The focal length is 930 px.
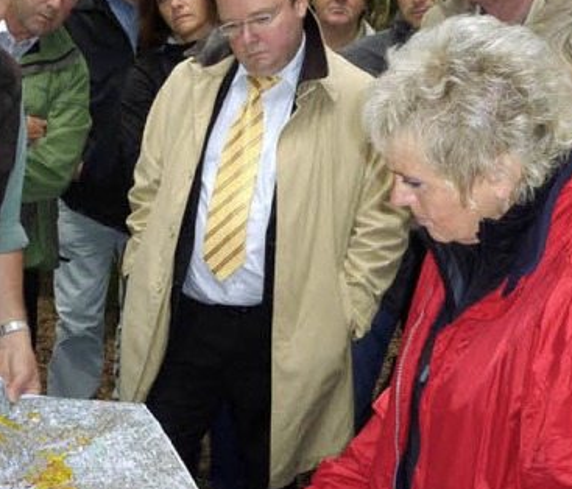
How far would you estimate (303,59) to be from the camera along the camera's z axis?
133 inches

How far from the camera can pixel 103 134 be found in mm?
4449

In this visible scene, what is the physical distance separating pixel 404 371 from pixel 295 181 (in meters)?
1.43

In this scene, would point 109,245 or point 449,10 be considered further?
point 109,245

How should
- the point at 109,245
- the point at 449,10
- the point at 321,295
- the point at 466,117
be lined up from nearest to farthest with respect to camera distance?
1. the point at 466,117
2. the point at 321,295
3. the point at 449,10
4. the point at 109,245

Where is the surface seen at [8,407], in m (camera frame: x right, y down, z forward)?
(-0.66, 0.39, 2.25)

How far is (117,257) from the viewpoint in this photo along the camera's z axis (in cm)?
499

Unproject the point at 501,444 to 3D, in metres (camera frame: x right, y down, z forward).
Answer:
(0.38, 0.36, 1.63)

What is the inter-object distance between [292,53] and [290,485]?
1697 millimetres

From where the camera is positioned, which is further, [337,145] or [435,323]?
[337,145]

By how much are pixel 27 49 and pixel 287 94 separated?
4.27 ft

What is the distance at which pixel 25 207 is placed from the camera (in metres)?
4.08

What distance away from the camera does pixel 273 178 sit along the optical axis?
3.30 meters

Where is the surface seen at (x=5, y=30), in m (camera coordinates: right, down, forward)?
(-1.18, -0.90, 4.01)

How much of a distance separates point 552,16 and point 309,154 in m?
1.20

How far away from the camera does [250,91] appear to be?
11.2 feet

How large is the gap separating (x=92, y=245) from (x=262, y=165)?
1623mm

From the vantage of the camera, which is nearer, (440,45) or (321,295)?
(440,45)

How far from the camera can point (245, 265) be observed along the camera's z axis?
333 centimetres

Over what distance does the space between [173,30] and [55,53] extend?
1.73 ft

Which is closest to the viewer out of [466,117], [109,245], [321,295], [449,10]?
[466,117]

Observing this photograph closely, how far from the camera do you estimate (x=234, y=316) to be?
134 inches

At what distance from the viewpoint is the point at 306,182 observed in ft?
10.7
